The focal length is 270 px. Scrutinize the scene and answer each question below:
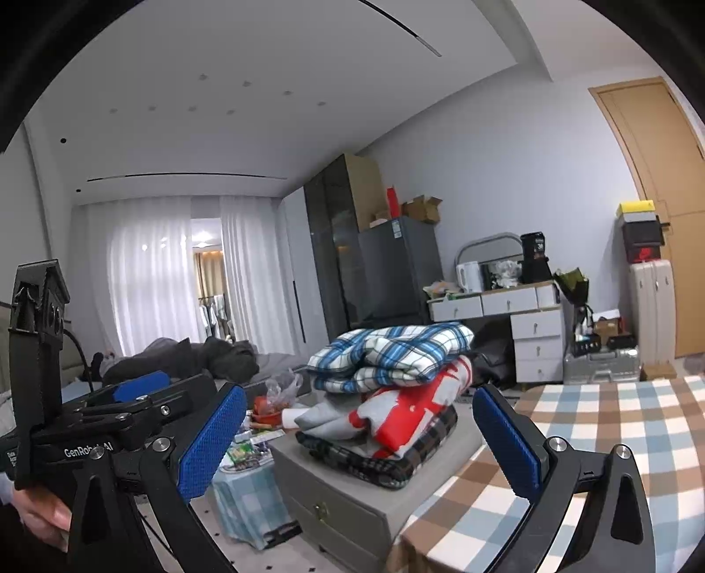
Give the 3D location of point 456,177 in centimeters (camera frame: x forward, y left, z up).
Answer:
(190.8, -76.8, 100.3)

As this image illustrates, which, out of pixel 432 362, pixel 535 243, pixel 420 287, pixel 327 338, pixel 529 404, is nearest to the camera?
pixel 432 362

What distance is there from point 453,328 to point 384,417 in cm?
20.3

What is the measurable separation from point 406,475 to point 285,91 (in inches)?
83.69

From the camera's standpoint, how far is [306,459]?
0.46m

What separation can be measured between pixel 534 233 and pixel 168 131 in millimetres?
2630

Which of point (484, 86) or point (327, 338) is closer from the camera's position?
point (484, 86)

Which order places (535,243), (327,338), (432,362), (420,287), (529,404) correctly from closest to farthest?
1. (432,362)
2. (529,404)
3. (535,243)
4. (420,287)
5. (327,338)

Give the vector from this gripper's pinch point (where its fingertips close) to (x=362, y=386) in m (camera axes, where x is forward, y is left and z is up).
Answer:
(0.281, -0.003, -0.091)

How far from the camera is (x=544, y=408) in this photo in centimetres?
54.1

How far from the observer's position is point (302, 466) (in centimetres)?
43.7

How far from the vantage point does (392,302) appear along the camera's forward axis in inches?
78.40

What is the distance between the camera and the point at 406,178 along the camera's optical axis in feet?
7.29

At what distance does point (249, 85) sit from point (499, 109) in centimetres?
181.9

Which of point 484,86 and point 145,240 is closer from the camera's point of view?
point 484,86

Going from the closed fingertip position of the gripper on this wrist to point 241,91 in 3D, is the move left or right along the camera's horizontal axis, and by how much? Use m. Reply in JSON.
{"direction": "left", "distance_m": 0.803}

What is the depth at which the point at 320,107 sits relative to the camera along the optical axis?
5.516 feet

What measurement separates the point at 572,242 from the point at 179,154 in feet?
10.20

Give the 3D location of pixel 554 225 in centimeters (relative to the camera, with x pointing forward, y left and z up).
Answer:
(147.6, -133.9, 53.6)

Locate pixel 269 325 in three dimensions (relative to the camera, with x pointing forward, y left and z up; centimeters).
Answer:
(279.3, 96.3, -23.6)

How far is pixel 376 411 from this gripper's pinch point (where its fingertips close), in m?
0.24

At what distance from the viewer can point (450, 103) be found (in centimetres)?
174.7

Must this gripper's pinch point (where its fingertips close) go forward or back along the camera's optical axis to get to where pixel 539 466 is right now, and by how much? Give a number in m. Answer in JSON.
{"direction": "back", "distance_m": 0.068}

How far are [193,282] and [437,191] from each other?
2443 mm

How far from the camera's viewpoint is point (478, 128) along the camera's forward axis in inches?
65.60

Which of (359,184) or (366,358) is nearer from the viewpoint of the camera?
(366,358)

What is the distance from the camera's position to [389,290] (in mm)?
1996
